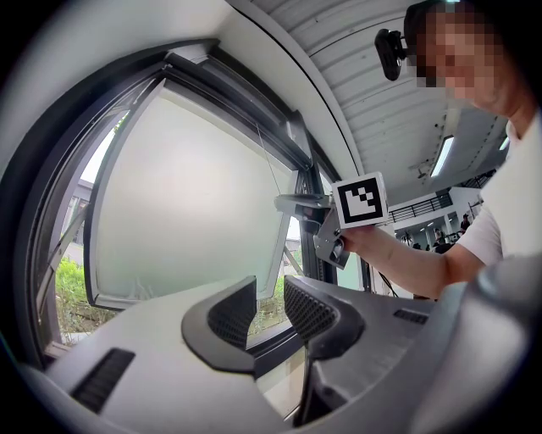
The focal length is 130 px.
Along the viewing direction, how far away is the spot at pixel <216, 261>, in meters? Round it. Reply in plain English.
The spot at pixel <216, 261> is at a depth of 0.48 m.
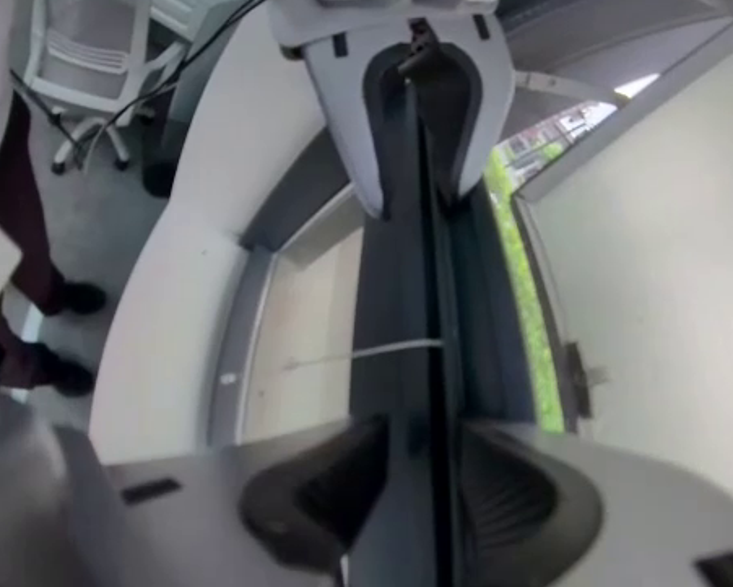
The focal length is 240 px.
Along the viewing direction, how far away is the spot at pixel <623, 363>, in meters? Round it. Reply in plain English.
The spot at pixel <623, 363> is at a depth of 0.22 m.
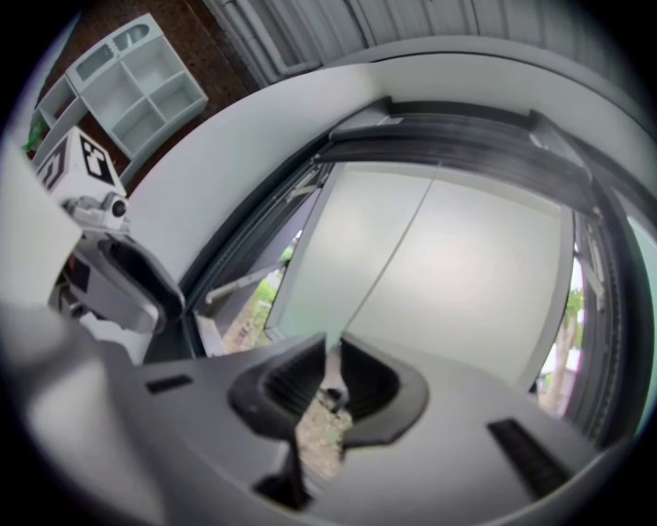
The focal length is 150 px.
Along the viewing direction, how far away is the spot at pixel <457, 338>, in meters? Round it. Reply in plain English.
The spot at pixel <457, 338> is at a depth of 0.28 m.
